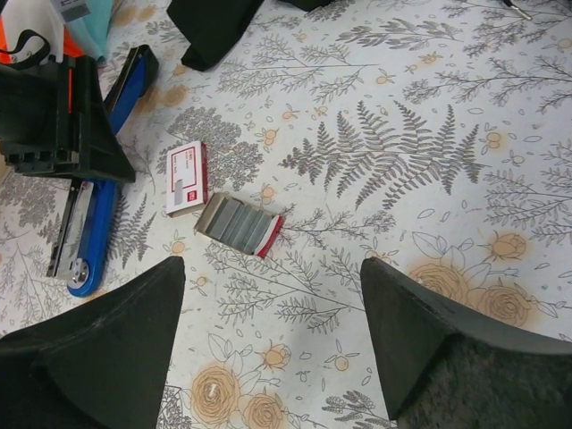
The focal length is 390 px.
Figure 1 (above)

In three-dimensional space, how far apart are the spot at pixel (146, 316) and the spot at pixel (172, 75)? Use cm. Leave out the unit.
39.6

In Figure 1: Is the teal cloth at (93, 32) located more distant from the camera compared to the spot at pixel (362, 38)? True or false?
true

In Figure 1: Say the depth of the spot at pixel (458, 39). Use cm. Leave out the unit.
32.9

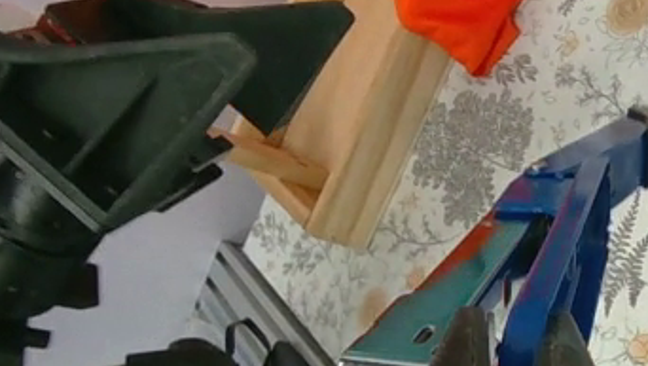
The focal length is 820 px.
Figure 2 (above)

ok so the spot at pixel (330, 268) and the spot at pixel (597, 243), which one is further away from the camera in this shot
spot at pixel (330, 268)

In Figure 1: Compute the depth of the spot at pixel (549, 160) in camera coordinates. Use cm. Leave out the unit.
26.6

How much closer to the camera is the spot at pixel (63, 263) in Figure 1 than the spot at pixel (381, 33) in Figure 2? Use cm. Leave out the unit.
39.8

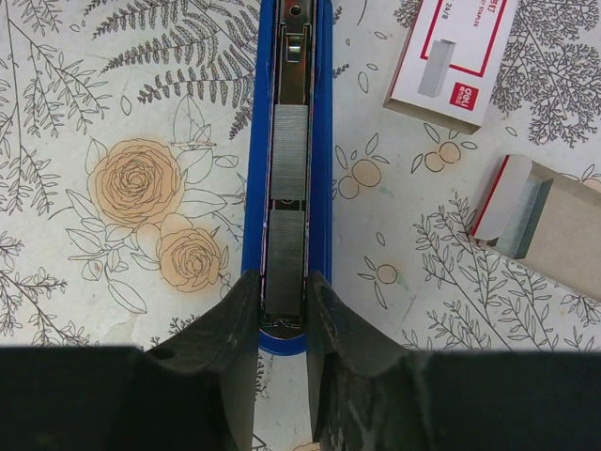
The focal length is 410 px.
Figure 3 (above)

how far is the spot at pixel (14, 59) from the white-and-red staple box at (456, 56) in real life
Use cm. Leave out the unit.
19.5

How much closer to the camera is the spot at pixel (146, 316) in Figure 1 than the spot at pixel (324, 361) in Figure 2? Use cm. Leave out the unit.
57.9

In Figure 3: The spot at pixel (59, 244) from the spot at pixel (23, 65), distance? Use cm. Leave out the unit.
8.6

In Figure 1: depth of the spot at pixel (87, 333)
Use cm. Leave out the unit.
7.6

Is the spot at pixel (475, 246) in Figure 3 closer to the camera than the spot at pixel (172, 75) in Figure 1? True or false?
true

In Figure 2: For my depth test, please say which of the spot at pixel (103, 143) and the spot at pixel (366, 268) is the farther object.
spot at pixel (366, 268)

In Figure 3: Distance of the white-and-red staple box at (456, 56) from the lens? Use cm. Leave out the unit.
16.9

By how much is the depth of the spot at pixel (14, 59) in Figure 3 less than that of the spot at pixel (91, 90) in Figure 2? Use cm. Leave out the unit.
13.9

